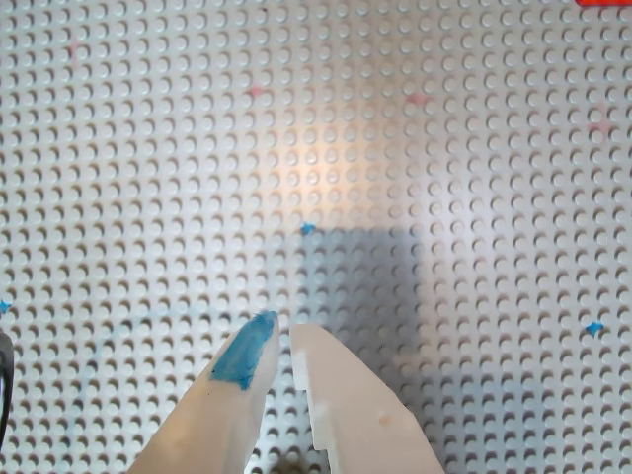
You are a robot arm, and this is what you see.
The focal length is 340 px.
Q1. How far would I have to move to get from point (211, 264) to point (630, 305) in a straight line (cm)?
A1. ~24 centimeters.

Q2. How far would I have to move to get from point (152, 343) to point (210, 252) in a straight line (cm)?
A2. ~7 centimeters.

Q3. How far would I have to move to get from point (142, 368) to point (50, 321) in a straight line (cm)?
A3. ~7 centimeters.

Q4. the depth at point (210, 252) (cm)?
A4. ~22 centimeters.

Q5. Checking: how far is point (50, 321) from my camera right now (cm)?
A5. ~23 centimeters.

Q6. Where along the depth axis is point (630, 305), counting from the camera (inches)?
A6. ~7 inches.

